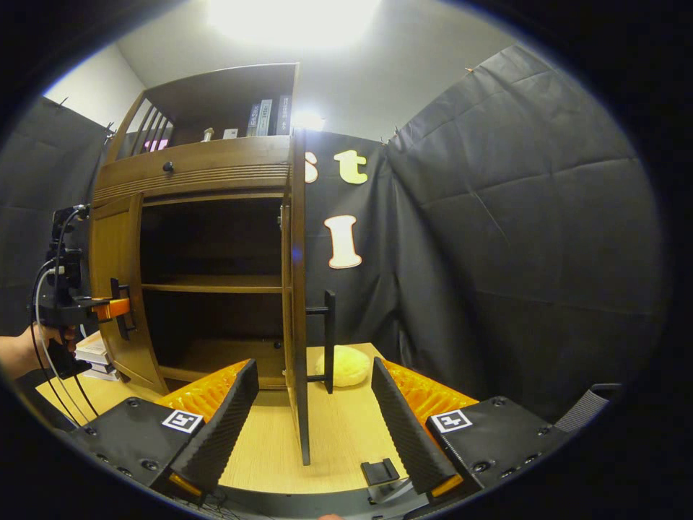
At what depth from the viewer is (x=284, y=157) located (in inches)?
17.73

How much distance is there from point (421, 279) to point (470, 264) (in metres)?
0.313

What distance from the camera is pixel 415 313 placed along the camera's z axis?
3.364 feet

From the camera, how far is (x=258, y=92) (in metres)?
0.592

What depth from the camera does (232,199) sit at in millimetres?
438

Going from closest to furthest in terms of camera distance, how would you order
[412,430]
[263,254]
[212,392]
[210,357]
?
[412,430], [212,392], [210,357], [263,254]

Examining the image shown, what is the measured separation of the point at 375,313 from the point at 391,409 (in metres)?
1.248

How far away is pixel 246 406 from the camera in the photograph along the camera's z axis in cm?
10.0

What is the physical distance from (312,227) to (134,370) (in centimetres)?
109.0

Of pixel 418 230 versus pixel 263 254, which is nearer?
pixel 263 254

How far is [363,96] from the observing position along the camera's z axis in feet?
4.436

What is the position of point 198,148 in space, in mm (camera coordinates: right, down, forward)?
(-333, -303, 404)

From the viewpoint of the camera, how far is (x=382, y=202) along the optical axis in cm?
134.1

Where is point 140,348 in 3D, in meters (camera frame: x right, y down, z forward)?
(-0.423, 0.212, 0.308)

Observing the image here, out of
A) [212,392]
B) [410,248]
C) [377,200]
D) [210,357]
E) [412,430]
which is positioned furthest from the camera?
[377,200]

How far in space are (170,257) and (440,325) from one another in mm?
1126

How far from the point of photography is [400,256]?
113.7cm

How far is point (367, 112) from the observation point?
1.394 m

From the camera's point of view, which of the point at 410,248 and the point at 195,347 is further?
the point at 410,248

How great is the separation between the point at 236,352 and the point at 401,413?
779mm

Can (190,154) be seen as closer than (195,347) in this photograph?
Yes

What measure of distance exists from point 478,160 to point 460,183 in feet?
0.445

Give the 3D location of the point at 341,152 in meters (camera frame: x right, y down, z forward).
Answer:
(-0.015, -0.764, 1.324)
